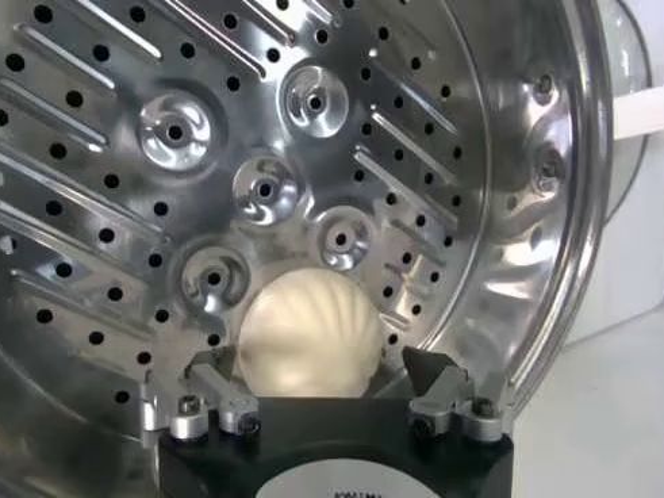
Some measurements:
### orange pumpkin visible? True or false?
false

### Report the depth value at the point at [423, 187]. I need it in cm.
26 cm

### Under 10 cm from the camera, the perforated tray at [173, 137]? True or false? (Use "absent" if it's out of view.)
false

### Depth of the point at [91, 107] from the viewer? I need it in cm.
19 cm

